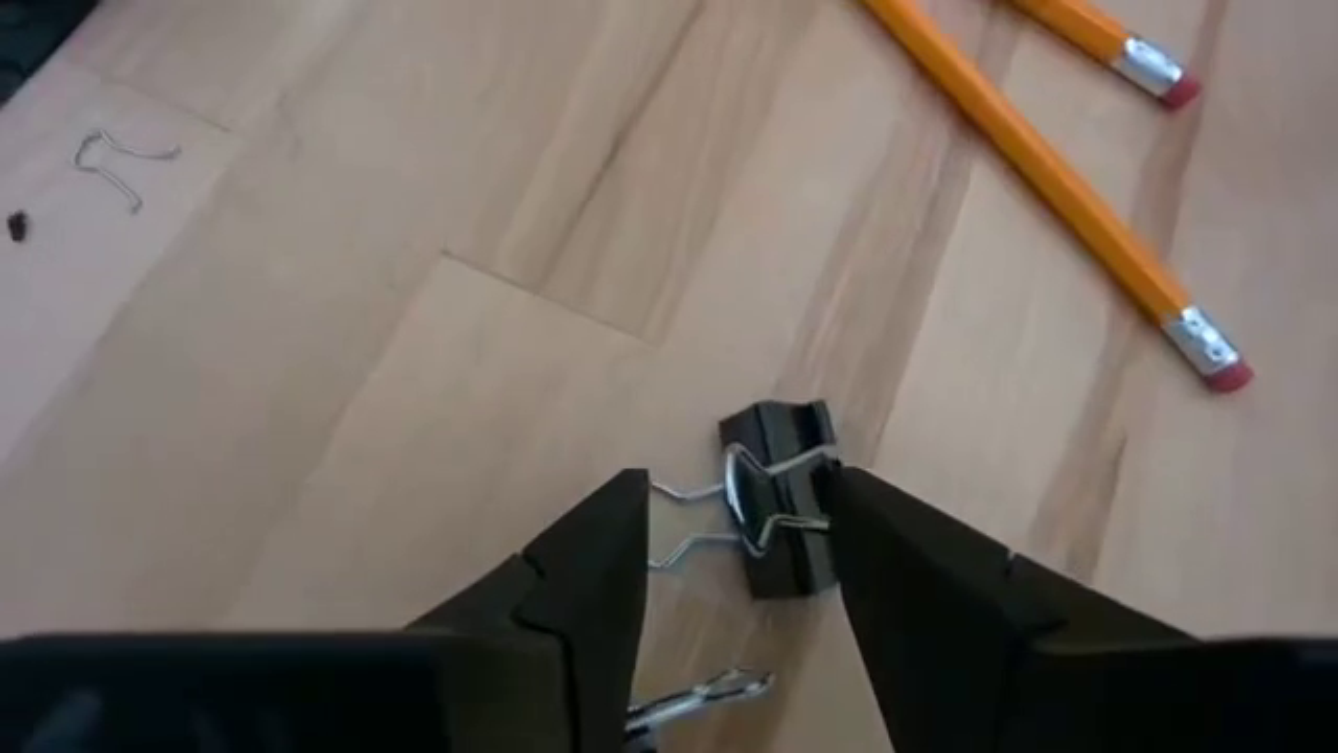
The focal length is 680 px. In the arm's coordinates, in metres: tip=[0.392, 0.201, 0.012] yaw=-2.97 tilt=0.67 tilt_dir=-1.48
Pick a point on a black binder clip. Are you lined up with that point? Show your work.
Black binder clip: pixel (774, 513)
Where the gripper would land, going straight down: (725, 505)
Gap right in the image ~ 0.008 m
Gap up in the image ~ -0.001 m
Image right, in the arm's axes = (cos(yaw), sin(yaw)) = (cos(-2.97), sin(-2.97)) = (-0.985, -0.171)
Image up, in the arm's axes = (-sin(yaw), cos(yaw)) = (0.171, -0.985)
Move = gap right * image right + gap up * image up = 0.008 * (-0.985, -0.171) + (-0.001) * (0.171, -0.985) = (-0.008, 0.000) m
Target = tip + move = (0.392, 0.201) + (-0.008, 0.000) = (0.384, 0.201) m
Distance to move = sqrt((-0.008)**2 + 0.000**2) = 0.008 m
Lined up (within 0.02 m)? 0.008 < 0.02, so yes
